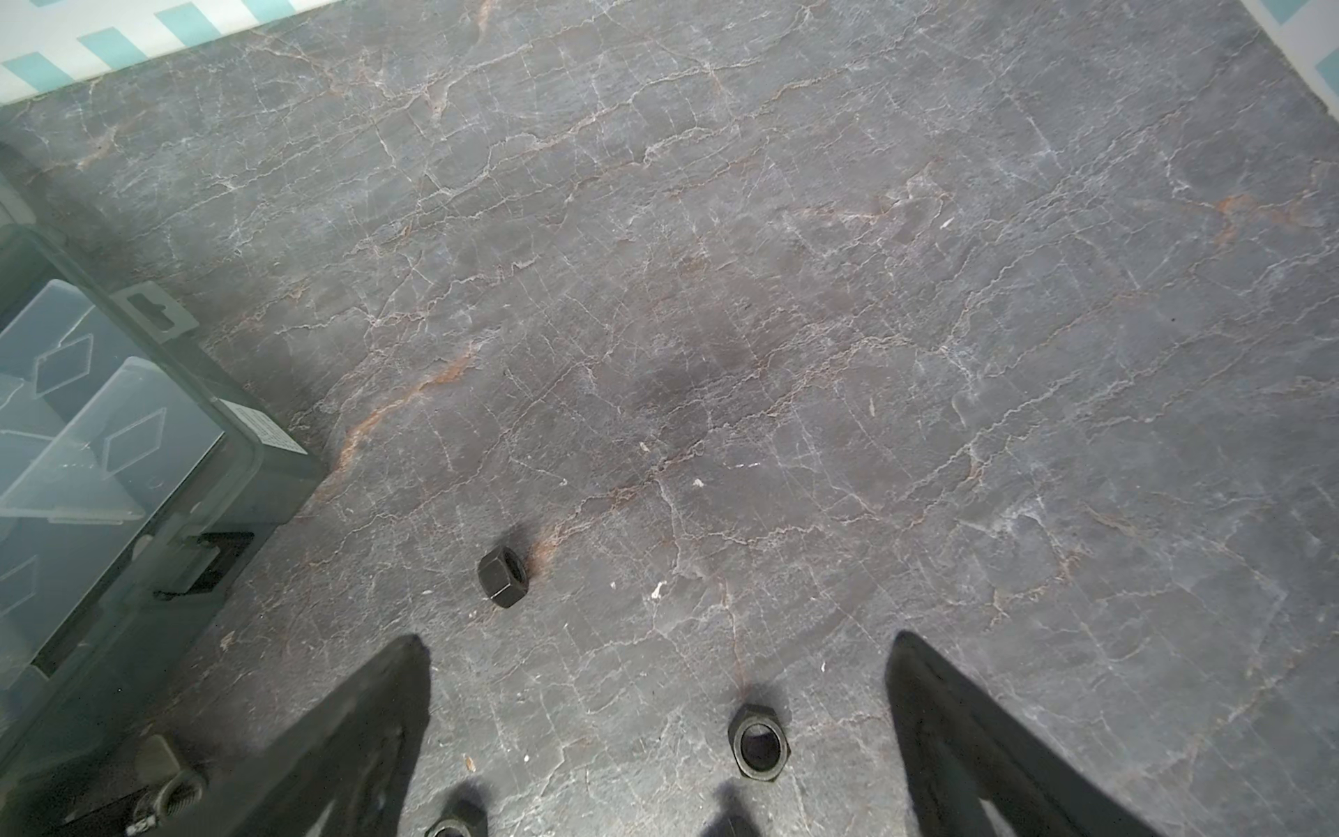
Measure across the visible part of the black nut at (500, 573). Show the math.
Actual size ≈ 2.2 cm
Edges: (487, 554), (519, 600)
Apparent size = sqrt((519 - 487)^2 + (600 - 554)^2) = 56 px
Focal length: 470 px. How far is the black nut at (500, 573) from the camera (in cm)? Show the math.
Distance = focal length * actual size / apparent size = 470 * 2.2 / 56 = 18.5 cm
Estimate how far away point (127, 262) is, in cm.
28.2
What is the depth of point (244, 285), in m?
0.269
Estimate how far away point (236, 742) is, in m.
0.205
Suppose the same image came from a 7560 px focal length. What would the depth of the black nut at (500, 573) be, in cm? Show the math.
Distance = focal length * actual size / apparent size = 7560 * 2.2 / 56 = 297.0 cm
